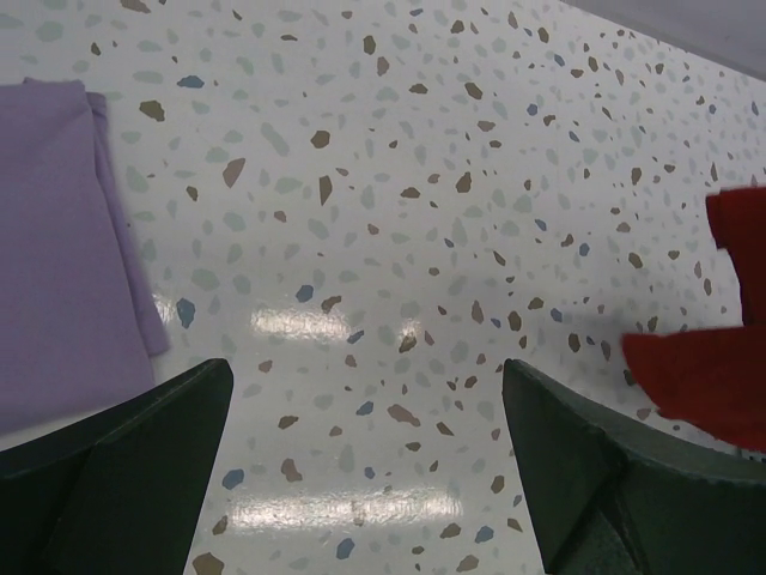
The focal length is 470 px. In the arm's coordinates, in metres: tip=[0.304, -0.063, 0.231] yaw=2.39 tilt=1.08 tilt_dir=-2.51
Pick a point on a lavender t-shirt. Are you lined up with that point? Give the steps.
Lavender t-shirt: pixel (60, 240)
Where the gripper would land if lowered vertically: (278, 379)
Error right in the picture ≈ -0.146 m
Error up in the picture ≈ 0.086 m
Picture right, in the arm's axes = (cos(yaw), sin(yaw)) = (cos(2.39), sin(2.39)) = (-0.731, 0.683)
Picture up, in the arm's axes = (-sin(yaw), cos(yaw)) = (-0.683, -0.731)
Move = error right * picture right + error up * picture up = -0.146 * (-0.731, 0.683) + 0.086 * (-0.683, -0.731) = (0.048, -0.163) m
Target = tip + move = (0.304, -0.063) + (0.048, -0.163) = (0.352, -0.226) m
Distance to move = sqrt(0.048^2 + (-0.163)^2) = 0.170 m
Lined up (within 0.02 m)? 0.170 >= 0.02, so no
